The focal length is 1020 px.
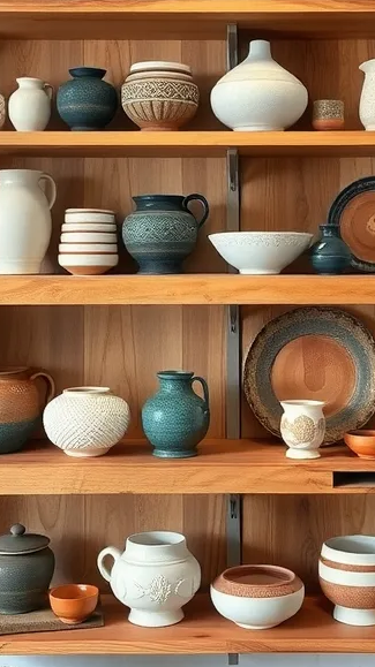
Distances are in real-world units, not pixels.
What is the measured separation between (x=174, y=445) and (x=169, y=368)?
0.29m

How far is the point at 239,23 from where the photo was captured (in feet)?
7.47

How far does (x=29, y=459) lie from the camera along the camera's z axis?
229cm

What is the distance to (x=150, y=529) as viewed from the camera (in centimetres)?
253

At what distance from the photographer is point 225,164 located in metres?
2.45

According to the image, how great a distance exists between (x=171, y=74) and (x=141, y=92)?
0.08 meters

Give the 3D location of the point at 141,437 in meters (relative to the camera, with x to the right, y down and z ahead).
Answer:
(-0.11, 0.25, 2.50)

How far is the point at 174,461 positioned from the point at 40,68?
100 centimetres

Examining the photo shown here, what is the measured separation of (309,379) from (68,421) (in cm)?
58

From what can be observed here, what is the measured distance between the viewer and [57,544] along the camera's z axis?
8.33 feet

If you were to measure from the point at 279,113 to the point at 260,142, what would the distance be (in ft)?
0.29

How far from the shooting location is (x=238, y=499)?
2.45 meters

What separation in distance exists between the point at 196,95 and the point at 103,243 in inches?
15.6

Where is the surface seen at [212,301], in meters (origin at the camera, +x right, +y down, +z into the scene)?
(0.05, -0.07, 2.18)

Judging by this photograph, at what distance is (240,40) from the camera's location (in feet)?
7.93

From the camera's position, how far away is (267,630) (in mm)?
2259

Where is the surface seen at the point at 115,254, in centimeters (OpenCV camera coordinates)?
(-16, -18, 234)

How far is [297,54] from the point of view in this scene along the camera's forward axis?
243cm
